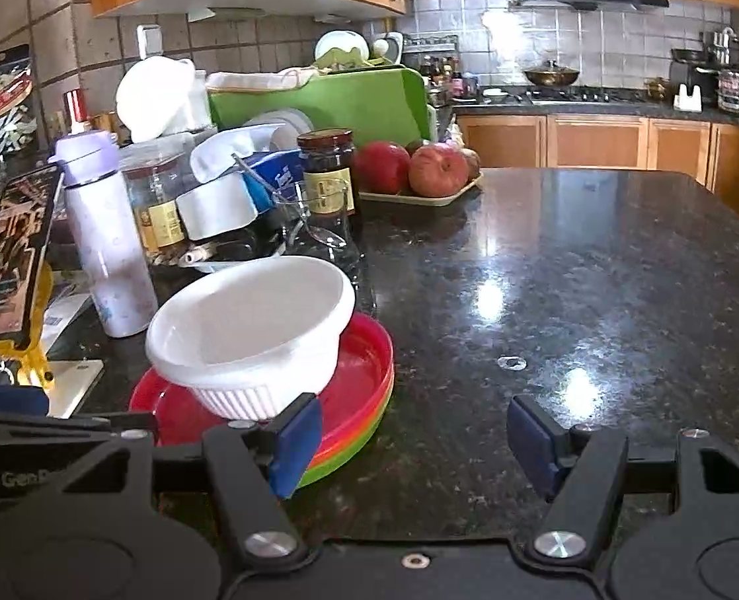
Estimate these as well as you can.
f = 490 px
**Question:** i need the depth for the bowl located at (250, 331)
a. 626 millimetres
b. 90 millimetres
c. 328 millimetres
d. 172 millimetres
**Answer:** c. 328 millimetres

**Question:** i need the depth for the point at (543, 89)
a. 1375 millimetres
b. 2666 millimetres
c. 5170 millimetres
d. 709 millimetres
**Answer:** b. 2666 millimetres

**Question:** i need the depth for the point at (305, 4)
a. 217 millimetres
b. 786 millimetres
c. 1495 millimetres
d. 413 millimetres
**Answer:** c. 1495 millimetres

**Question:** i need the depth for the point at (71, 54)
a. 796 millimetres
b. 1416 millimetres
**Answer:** a. 796 millimetres

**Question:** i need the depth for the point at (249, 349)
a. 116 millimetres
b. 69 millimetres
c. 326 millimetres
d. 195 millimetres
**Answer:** c. 326 millimetres

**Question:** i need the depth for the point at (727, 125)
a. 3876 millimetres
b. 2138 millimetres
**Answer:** b. 2138 millimetres

